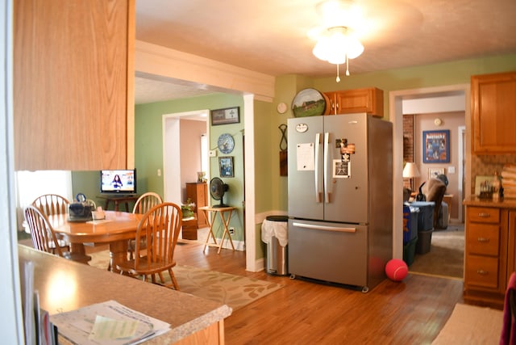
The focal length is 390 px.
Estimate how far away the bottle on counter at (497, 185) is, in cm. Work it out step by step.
Opposite edges: (499, 172), (497, 199)
True span ≈ 26.8 cm
Span in the image = sqrt((499 - 497)^2 + (199 - 172)^2) = 27 px
Depth = focal length * true span / span in the image = 390 * 26.8 / 27 = 387.1 cm
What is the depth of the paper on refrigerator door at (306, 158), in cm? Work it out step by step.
Opposite edges: (305, 143), (305, 171)
True span ≈ 30.5 cm
Span in the image = 171 - 143 = 28 px
Depth = focal length * true span / span in the image = 390 * 30.5 / 28 = 424.8 cm
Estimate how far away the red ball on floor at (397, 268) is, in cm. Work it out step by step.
Opposite edges: (384, 270), (408, 270)
True span ≈ 25.7 cm
Span in the image = 408 - 384 = 24 px
Depth = focal length * true span / span in the image = 390 * 25.7 / 24 = 417.6 cm
